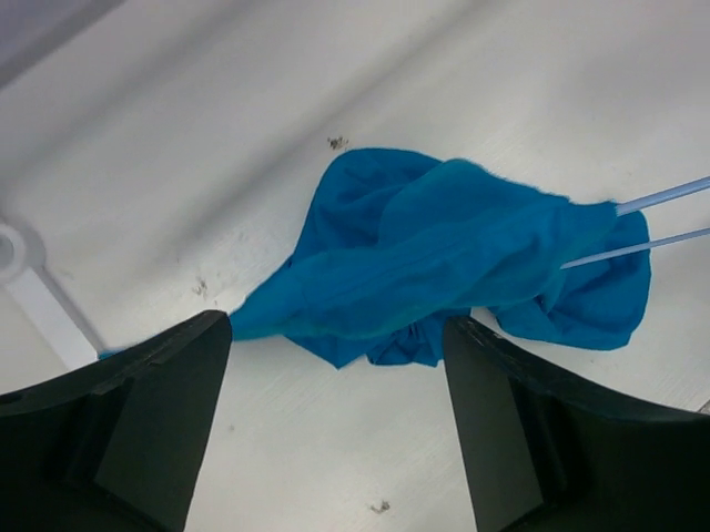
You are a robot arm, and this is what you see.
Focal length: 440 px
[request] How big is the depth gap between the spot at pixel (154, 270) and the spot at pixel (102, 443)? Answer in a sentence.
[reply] The distance from the camera to the spot at pixel (154, 270) exceeds that to the spot at pixel (102, 443) by 35 centimetres.
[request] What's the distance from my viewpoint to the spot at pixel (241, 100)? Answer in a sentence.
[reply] Along the camera's viewing axis, the spot at pixel (241, 100) is 44 centimetres out.
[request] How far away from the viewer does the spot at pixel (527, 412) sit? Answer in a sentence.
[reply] Measured from the camera, the spot at pixel (527, 412) is 8 centimetres away.
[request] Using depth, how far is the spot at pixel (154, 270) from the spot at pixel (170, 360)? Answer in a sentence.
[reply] A straight line from the spot at pixel (154, 270) to the spot at pixel (170, 360) would be 35 centimetres long.
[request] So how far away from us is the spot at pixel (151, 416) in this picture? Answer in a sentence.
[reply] Along the camera's viewing axis, the spot at pixel (151, 416) is 9 centimetres out.
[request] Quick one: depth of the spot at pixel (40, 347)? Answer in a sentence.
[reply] Relative to the camera, the spot at pixel (40, 347) sits at a depth of 41 centimetres.
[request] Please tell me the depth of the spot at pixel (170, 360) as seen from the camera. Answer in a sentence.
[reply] The distance from the camera to the spot at pixel (170, 360) is 10 centimetres.
